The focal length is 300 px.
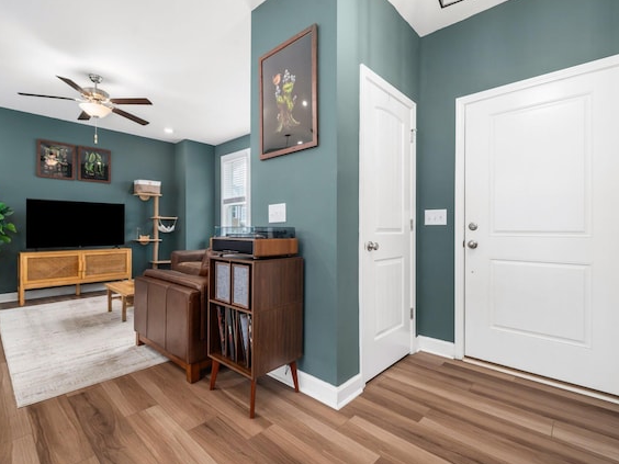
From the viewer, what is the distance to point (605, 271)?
6.15ft

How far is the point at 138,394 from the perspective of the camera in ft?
6.09

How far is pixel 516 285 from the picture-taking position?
2.18 m

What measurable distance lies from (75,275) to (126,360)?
10.1 feet

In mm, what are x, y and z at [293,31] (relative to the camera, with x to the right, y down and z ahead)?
(-108, -1337, 2018)

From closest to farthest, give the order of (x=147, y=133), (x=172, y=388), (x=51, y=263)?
1. (x=172, y=388)
2. (x=51, y=263)
3. (x=147, y=133)

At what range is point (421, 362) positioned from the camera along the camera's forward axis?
93.1 inches

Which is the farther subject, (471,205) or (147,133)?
(147,133)

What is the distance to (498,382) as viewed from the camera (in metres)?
2.05

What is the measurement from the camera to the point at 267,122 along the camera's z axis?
2158 mm

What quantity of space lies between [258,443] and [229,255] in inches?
39.7

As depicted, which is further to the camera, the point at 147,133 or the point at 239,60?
the point at 147,133

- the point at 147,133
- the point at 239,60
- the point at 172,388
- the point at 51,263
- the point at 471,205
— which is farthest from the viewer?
the point at 147,133

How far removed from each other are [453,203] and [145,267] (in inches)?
216

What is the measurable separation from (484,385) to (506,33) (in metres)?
2.46

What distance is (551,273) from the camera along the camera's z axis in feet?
6.74

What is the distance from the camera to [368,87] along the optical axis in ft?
6.59

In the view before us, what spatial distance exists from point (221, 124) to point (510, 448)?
5218 mm

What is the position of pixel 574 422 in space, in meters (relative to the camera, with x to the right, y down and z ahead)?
(1.40, 1.01, 1.62)

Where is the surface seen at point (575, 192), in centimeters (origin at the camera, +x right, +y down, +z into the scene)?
(170, -25, 197)

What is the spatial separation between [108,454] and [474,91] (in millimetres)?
3165

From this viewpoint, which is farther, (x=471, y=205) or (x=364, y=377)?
(x=471, y=205)

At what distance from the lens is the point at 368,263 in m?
2.01
